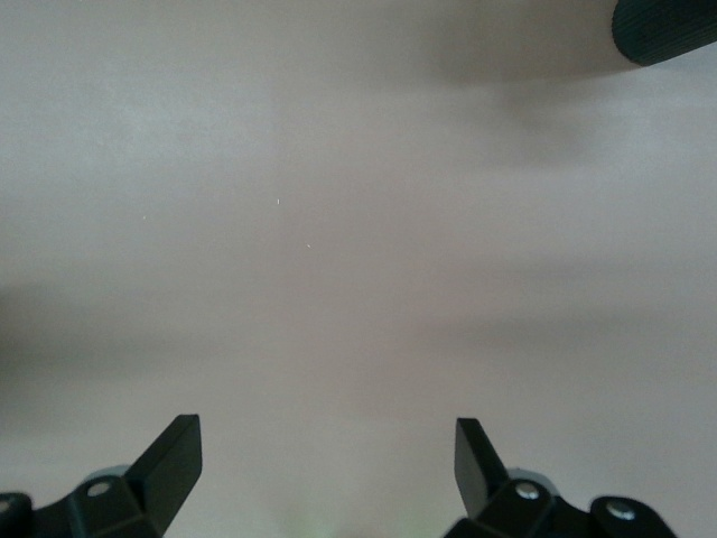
The depth of the spot at (128, 113) is 52 centimeters.
The depth of the spot at (242, 206) is 55 centimeters.
The depth of the spot at (240, 358) is 59 centimeters.
The depth of the spot at (505, 494) is 10 centimeters.
The depth of the spot at (420, 204) is 55 centimeters.
The depth of the spot at (203, 43) is 51 centimeters.
The depth at the spot at (672, 175) is 54 centimeters.
